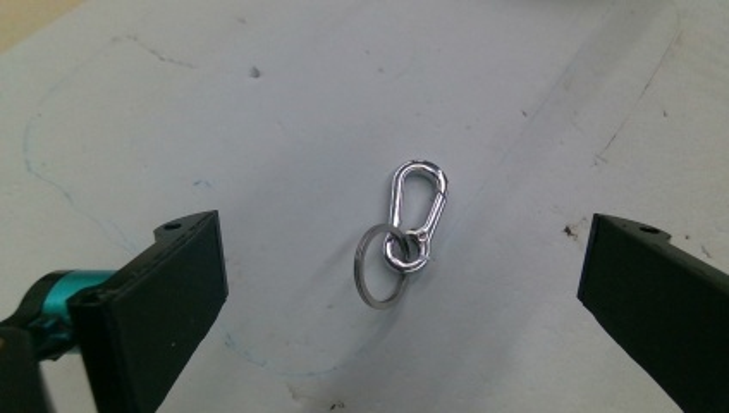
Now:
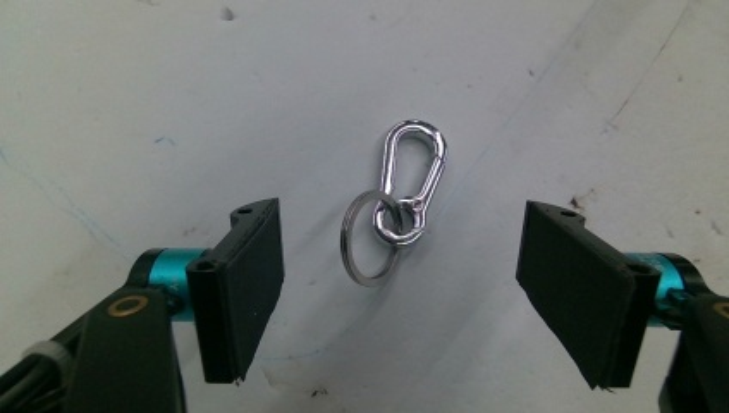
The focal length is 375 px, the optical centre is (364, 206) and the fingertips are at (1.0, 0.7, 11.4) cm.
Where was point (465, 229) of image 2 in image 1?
[466, 257]
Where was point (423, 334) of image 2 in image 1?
[431, 353]
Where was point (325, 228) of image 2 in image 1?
[341, 257]
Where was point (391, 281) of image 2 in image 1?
[400, 304]
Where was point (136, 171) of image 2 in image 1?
[178, 210]
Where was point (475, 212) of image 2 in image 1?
[476, 241]
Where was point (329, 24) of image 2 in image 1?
[342, 78]
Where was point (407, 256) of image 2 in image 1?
[414, 282]
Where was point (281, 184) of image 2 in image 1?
[300, 219]
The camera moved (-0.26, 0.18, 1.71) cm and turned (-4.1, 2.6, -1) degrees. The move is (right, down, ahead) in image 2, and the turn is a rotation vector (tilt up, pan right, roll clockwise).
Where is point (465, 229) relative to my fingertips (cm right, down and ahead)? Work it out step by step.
Match in image 1: (466, 257)
Lens distortion: small
Corrected for the turn = (466, 257) rotated by (4.1, -2.6, 1) degrees = (447, 231)
Shift in x = 447 - 465 = -18 px
Pixels from centre = 447 - 364 = 83 px
Depth = (focal length * move right - pixels from centre * move ahead) / shift = (375 * (-0.26) - 83 * 1.71) / (-18) = (-97.5 - 141.93) / (-18) = -239.43 / (-18) = 13.3 cm
Right of the camera = (x - centre x) * depth / focal length = (465 - 364) * 13.3 / 375 = 3.6 cm
Down from the camera = (y - centre y) * depth / focal length = (229 - 206) * 13.3 / 375 = 0.8 cm
From the fingertips = (right, down, depth) - fingertips = (3.6, 0.8, 13.3) - (1.0, 0.7, 11.4) = (2.6, 0.1, 1.9) cm
Is that point where the fingertips would close? no
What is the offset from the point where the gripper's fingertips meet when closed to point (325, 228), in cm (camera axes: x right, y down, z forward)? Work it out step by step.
Match in image 1: (341, 257)
Lens distortion: small
Corrected for the turn = (341, 257) rotated by (4.1, -2.6, 1) degrees = (323, 229)
Shift in x = 323 - 325 = -2 px, too small to triangulate
Depth by eye ~ 13.0 cm
Right of the camera = (x - centre x) * depth / focal length = (325 - 364) * 13.0 / 375 = -1.4 cm
Down from the camera = (y - centre y) * depth / focal length = (228 - 206) * 13.0 / 375 = 0.8 cm
From the fingertips = (right, down, depth) - fingertips = (-1.4, 0.8, 13.0) - (1.0, 0.7, 11.4) = (-2.4, 0.1, 1.6) cm
Is that point where the fingertips would close? no
